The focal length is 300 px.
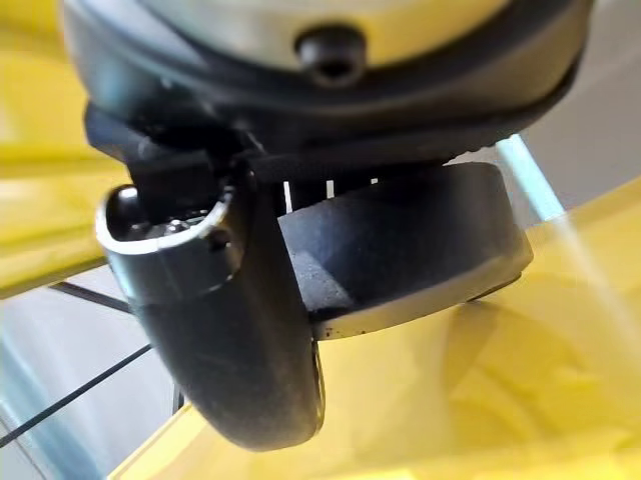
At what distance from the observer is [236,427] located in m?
0.073

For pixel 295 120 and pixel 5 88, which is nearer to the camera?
pixel 295 120

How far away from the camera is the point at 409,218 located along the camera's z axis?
8.6 cm

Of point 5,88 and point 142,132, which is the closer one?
point 142,132

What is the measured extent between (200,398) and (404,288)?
0.056m

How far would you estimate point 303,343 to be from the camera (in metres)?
0.072

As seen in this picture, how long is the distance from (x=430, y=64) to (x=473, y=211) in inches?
2.22

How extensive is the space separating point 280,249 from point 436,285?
0.044m

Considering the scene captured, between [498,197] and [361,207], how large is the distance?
46 mm

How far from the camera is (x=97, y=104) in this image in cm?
5.3

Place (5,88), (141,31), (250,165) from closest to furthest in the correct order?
1. (141,31)
2. (250,165)
3. (5,88)

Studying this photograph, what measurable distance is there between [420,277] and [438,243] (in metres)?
0.011

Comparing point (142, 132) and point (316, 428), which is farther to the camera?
point (316, 428)

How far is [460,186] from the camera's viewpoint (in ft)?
0.299

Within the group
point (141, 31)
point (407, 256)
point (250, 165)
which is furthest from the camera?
point (407, 256)

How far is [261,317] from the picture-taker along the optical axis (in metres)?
0.061

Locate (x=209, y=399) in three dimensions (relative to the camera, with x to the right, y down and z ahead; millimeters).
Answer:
(-24, 33, 67)

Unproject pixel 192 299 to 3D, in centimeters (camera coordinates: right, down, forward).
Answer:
(-2.4, 0.9, 5.6)

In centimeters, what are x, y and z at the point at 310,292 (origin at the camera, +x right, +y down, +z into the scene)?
(-0.2, 1.2, 8.2)

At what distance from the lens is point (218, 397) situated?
6.7 cm

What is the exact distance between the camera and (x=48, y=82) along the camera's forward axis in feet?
0.699

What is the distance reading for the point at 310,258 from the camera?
86 mm
